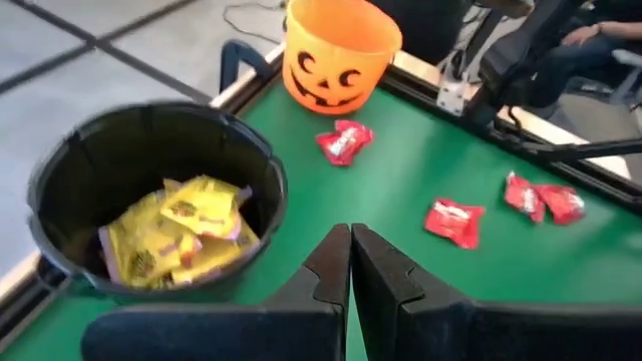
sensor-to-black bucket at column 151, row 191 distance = 34.4 cm
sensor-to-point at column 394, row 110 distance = 59.9 cm
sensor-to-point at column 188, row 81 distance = 176.2 cm
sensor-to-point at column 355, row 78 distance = 46.3 cm
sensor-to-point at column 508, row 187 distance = 53.8 cm
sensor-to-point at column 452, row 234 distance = 45.0 cm
